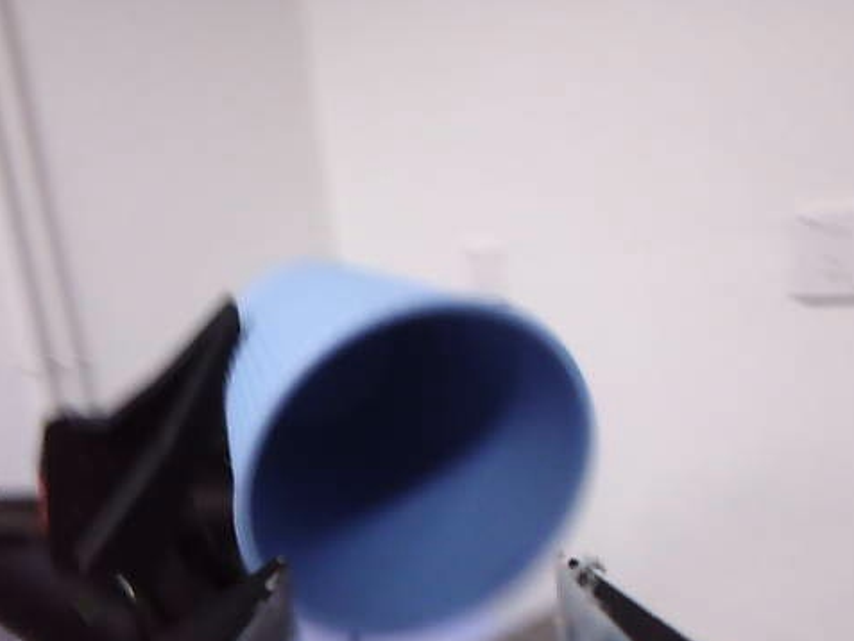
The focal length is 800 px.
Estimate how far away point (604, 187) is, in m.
0.973
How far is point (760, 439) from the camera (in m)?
0.882
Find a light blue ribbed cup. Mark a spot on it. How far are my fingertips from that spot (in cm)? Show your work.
Where the fingertips would meet: at (443, 617), depth ~ 12.3 cm
Light blue ribbed cup: at (412, 425), depth ~ 26.8 cm
Ahead = object depth - fingertip depth = 26.8 - 12.3 = 14.5 cm
Right of the fingertips ~ -0.9 cm
Down from the fingertips ~ -2.9 cm
Straight-line distance = sqrt(ahead**2 + right**2 + down**2) = sqrt(14.5**2 + (-0.9)**2 + (-2.9)**2) = 14.8 cm
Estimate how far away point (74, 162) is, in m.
1.267
